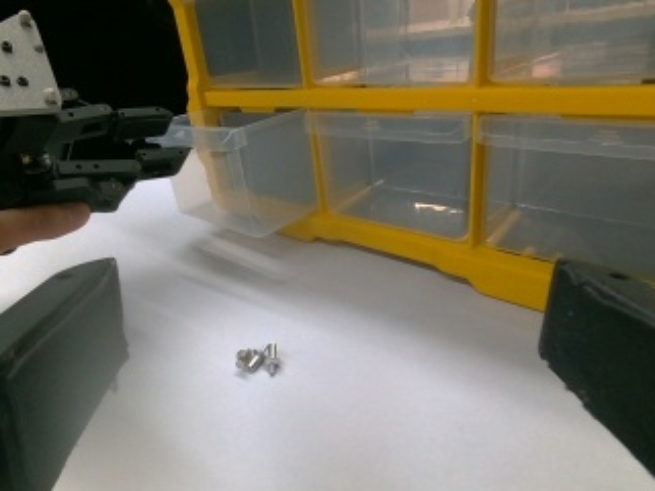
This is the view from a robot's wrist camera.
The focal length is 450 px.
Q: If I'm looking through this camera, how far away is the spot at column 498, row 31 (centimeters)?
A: It's 22.4 cm away.
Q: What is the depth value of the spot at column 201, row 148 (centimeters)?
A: Maybe 29.7 cm.
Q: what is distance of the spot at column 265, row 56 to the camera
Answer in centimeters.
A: It's roughly 33.6 cm from the lens.
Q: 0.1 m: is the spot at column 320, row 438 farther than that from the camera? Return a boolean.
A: true
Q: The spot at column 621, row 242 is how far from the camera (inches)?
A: Around 9.3 in.
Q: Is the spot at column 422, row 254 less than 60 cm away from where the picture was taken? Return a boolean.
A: true
